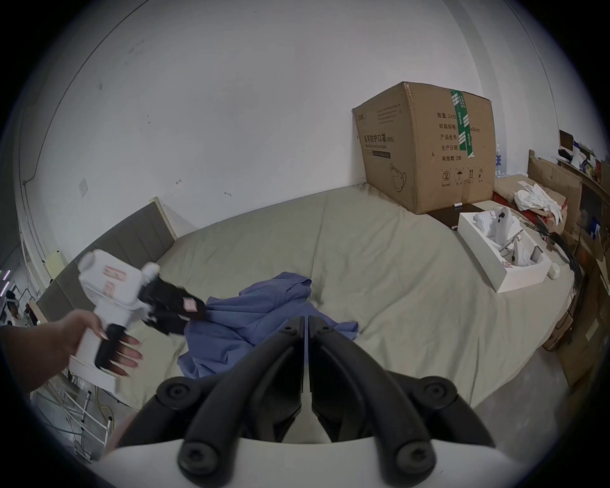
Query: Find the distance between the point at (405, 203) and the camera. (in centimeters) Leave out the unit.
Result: 68.0
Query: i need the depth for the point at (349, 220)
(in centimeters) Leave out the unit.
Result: 68.8
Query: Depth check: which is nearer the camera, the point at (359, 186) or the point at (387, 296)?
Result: point at (387, 296)
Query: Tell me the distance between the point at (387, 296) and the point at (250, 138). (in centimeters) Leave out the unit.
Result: 110.5
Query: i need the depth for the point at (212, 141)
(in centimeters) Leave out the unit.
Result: 94.1
